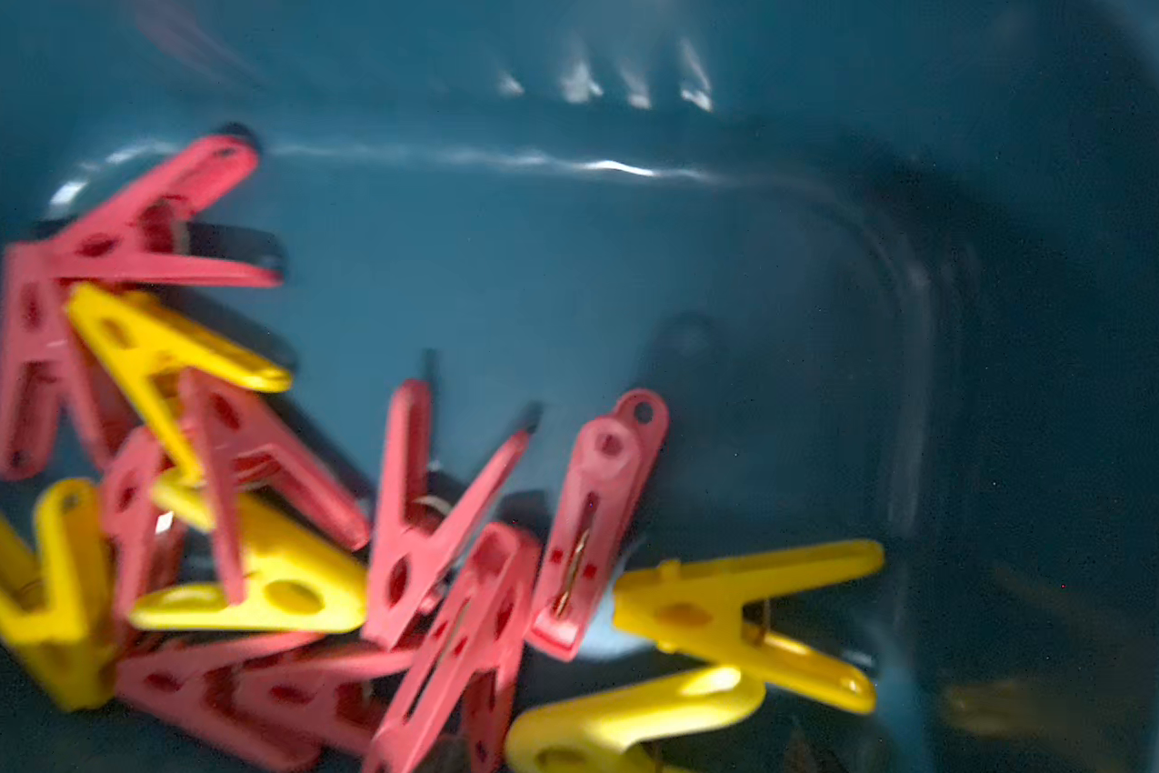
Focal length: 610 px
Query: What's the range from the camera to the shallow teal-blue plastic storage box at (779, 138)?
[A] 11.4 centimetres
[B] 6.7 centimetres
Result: [A]
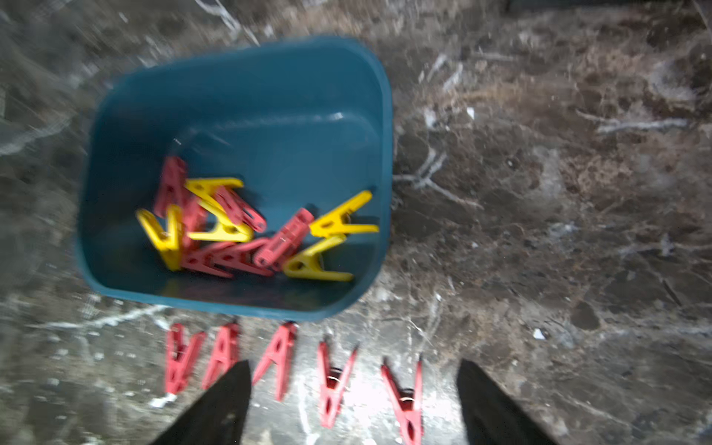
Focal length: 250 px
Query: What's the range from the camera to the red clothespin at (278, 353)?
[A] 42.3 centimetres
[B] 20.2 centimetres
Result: [B]
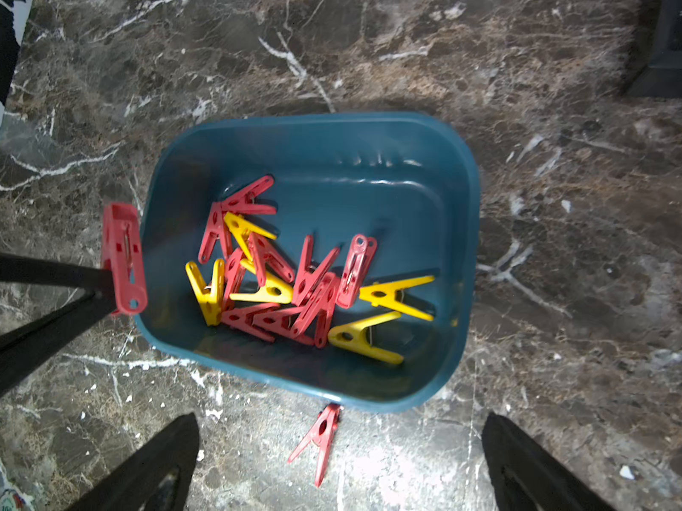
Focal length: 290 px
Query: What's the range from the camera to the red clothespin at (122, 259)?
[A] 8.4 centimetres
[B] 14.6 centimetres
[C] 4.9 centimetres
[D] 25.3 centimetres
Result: [B]
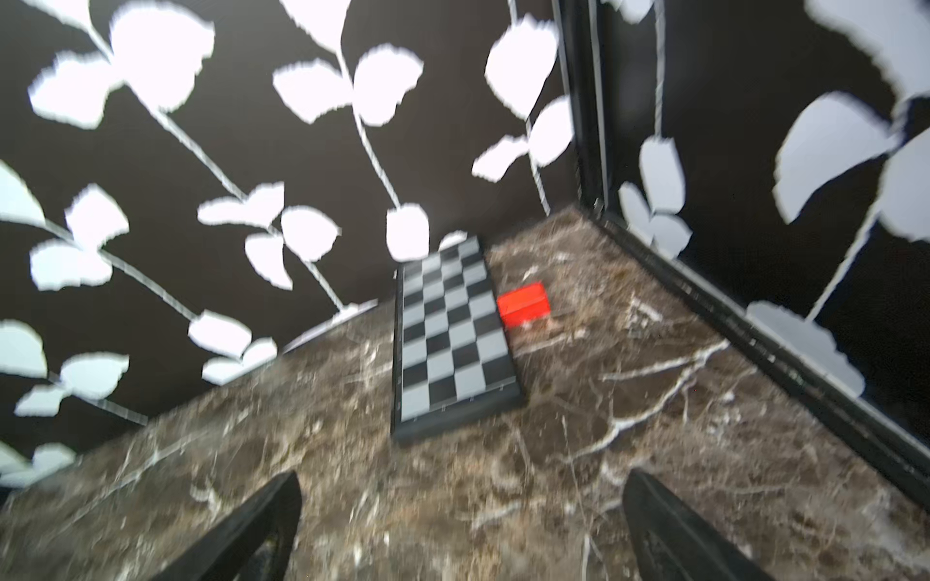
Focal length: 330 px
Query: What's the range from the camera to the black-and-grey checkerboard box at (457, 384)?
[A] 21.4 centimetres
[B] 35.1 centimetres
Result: [B]
